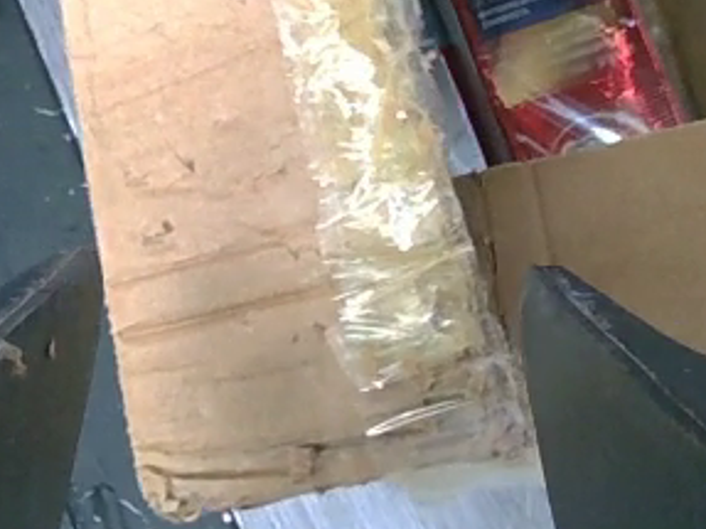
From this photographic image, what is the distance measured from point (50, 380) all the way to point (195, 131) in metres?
0.073

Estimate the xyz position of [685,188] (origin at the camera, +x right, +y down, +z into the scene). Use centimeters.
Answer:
(6.8, -1.6, 19.8)

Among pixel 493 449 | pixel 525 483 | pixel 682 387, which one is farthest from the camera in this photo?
pixel 525 483

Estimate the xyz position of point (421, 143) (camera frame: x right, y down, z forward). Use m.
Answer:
(0.011, -0.020, 0.158)

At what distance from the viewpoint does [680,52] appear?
29.1 cm

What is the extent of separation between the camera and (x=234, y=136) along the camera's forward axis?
7.12 inches

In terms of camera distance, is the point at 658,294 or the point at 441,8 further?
the point at 441,8

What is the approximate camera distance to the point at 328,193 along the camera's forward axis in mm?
171

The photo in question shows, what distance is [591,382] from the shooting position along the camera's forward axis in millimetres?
111

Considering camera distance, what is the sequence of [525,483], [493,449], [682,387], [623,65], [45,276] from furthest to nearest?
1. [525,483]
2. [623,65]
3. [493,449]
4. [45,276]
5. [682,387]

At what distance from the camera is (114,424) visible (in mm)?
386

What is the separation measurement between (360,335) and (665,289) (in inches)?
2.33

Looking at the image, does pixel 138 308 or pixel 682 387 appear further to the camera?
pixel 138 308

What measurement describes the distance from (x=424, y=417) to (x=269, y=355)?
0.031 m

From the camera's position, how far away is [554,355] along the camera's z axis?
12.8cm

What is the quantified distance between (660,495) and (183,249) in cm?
11.5

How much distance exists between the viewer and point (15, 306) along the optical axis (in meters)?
0.116

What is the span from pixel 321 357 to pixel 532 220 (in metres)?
0.054

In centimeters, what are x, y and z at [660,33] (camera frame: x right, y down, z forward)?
(9.6, -7.2, 29.8)

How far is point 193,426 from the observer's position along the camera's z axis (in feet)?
0.606

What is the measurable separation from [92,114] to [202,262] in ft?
0.135

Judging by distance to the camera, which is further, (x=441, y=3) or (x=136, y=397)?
(x=441, y=3)

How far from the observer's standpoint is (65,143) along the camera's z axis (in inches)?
15.73
